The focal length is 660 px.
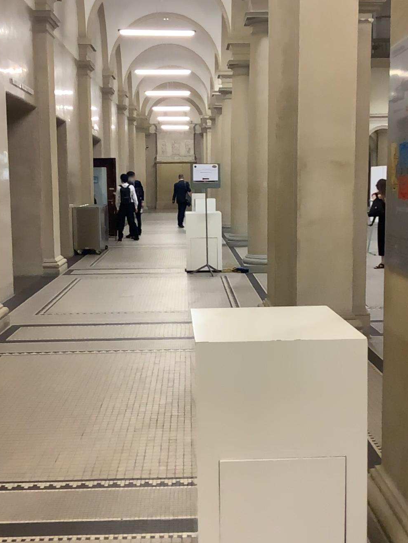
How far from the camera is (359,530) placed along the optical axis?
2.36 m

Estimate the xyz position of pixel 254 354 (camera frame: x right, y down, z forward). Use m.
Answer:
(0.17, 0.28, 2.27)

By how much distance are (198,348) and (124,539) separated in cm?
109

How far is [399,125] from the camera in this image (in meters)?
2.49

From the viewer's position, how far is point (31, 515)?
121 inches

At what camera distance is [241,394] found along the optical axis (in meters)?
2.28

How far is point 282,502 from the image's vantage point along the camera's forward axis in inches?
92.1

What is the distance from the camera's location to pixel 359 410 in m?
2.31

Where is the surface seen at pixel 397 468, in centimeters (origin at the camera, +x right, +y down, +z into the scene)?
(77, 78, 265)

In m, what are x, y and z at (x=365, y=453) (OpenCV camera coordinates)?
(0.61, 0.69, 2.51)

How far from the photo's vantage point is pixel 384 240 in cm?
266

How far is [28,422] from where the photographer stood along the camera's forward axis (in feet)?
13.7

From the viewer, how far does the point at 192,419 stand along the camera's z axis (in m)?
2.38

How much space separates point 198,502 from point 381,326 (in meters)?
1.04
